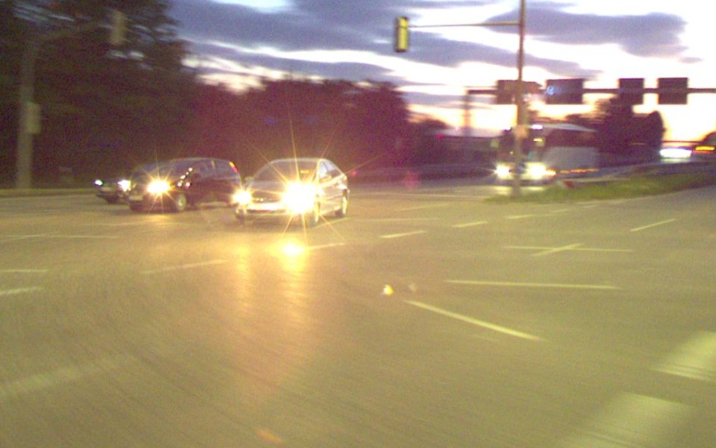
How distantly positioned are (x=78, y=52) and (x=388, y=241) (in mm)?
34433

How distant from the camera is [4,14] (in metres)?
41.9

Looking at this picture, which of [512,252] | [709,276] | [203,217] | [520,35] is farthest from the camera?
[520,35]

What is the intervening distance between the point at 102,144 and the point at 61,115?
165 inches

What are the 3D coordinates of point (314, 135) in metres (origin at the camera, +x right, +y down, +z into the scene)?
(-3.24, -6.51, 60.35)

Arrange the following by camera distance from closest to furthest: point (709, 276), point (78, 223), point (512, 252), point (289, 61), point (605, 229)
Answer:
point (709, 276), point (512, 252), point (605, 229), point (78, 223), point (289, 61)

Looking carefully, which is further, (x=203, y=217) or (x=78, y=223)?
(x=203, y=217)

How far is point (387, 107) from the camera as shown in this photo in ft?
209

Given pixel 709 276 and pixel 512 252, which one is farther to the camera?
pixel 512 252

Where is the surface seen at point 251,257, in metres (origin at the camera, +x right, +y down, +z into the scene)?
(-1.61, 0.48, 12.52)

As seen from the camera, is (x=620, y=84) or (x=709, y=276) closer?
(x=709, y=276)

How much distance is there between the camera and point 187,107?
49016 millimetres

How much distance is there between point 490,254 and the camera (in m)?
12.9

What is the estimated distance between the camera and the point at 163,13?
4480cm

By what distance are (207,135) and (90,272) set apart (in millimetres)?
41827

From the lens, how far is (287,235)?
16.2m

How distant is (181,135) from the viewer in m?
49.0

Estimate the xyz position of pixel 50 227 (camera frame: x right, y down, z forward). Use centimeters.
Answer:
(-674, 2, 1818)

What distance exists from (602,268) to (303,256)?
458 cm

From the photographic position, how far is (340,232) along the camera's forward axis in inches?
664

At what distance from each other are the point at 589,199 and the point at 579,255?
17294mm

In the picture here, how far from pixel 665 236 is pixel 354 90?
52181mm

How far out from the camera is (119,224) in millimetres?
18838
